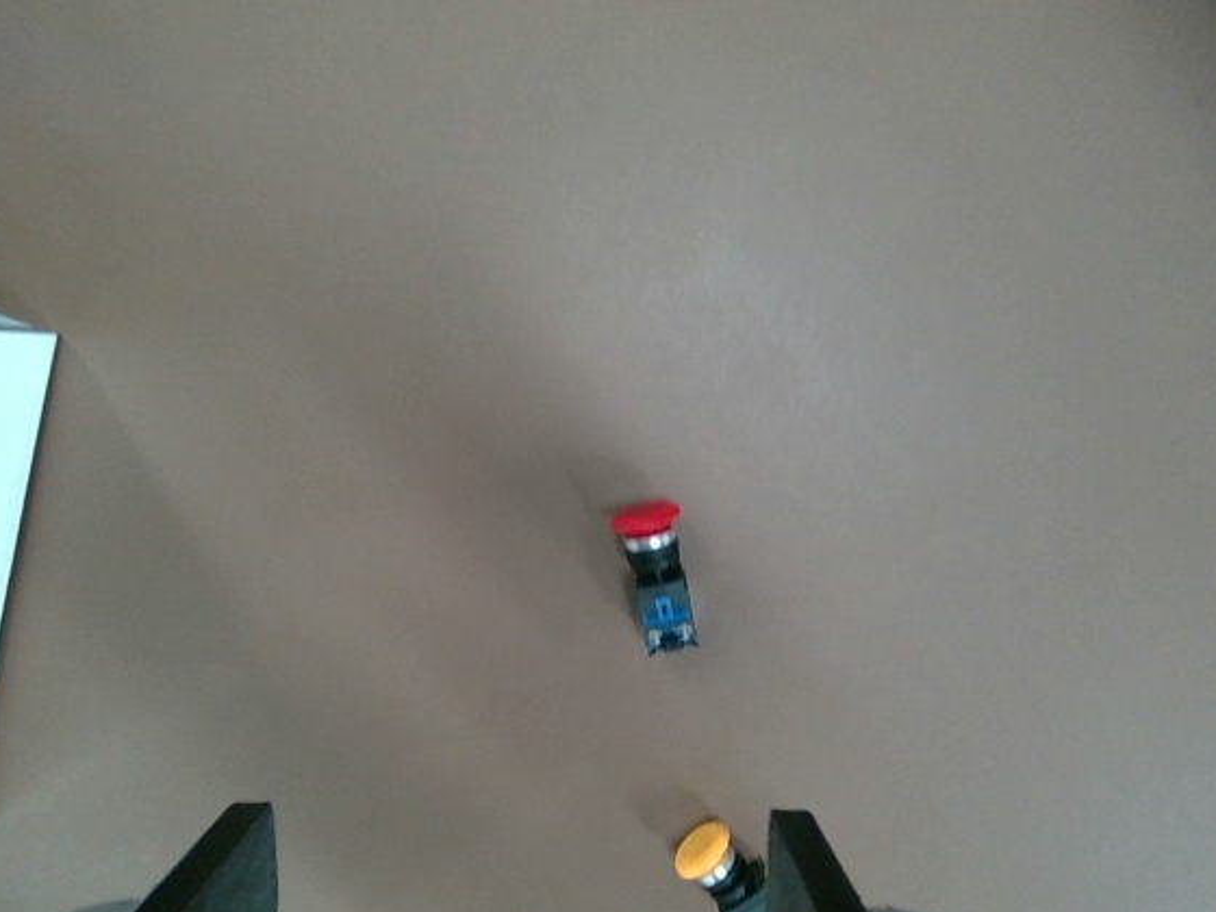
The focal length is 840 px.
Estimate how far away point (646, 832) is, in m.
0.519
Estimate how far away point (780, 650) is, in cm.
48.9
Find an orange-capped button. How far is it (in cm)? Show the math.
Location: (704, 854)
Edge pixels: (679, 876), (728, 827)
Apparent size = √((728 − 679)² + (876 − 827)²) = 69 px
Physical size ≈ 4.1 cm
Distance = focal length × physical size / apparent size = 840 × 4.1 / 69 = 49.9 cm
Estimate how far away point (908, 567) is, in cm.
47.4
